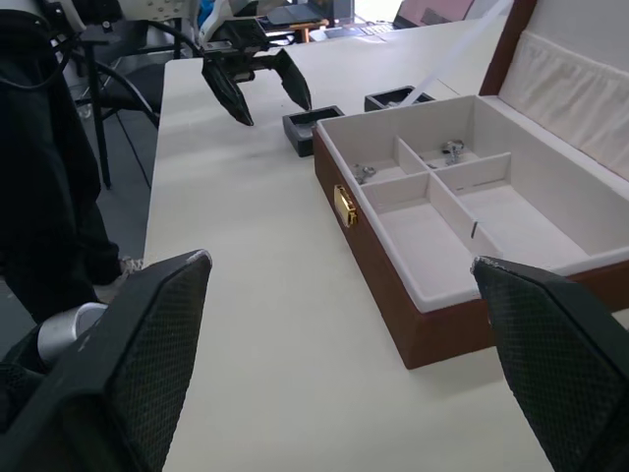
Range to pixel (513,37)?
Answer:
That's 34.8cm.
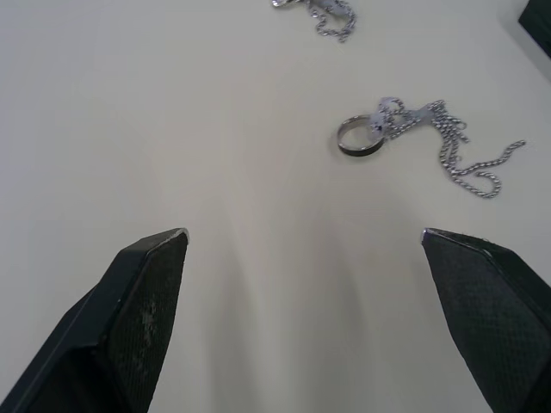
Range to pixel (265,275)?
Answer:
That's 13.9cm.
